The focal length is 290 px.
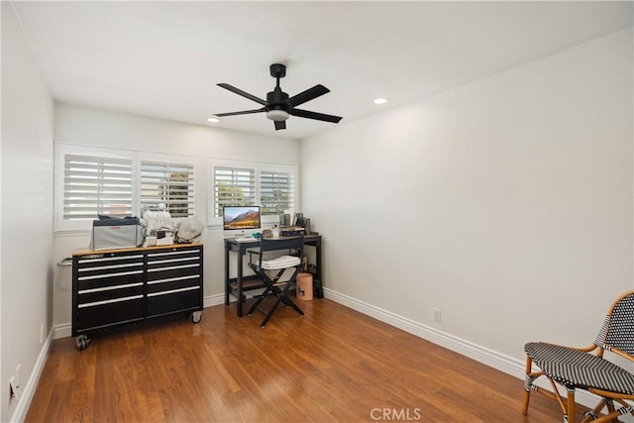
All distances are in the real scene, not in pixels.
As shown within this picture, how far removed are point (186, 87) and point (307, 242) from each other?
244 centimetres

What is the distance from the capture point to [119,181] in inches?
130

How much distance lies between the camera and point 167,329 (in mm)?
3133

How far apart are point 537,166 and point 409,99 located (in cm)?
134

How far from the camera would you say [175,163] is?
3660 mm

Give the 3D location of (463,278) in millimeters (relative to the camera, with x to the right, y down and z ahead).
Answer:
(1304, 601, 2631)

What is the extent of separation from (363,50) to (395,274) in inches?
88.3

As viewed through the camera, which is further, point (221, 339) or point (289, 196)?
point (289, 196)

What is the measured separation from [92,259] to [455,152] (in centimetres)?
348

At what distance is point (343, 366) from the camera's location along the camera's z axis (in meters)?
2.42

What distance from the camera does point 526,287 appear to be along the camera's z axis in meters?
2.23

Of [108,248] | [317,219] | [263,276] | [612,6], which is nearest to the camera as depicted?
[612,6]

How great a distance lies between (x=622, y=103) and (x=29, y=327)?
415cm

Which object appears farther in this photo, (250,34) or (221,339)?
(221,339)

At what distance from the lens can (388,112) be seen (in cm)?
329

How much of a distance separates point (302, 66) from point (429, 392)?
256cm

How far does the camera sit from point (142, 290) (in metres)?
2.99

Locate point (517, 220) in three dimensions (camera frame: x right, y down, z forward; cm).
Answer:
(155, 7, 227)

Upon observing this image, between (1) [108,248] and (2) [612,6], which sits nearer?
(2) [612,6]

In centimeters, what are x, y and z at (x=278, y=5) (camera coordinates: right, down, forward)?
(-21, -112, 160)

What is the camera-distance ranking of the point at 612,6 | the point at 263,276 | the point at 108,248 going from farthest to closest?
the point at 263,276 → the point at 108,248 → the point at 612,6

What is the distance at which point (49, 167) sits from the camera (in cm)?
272

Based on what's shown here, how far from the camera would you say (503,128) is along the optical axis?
2340 millimetres
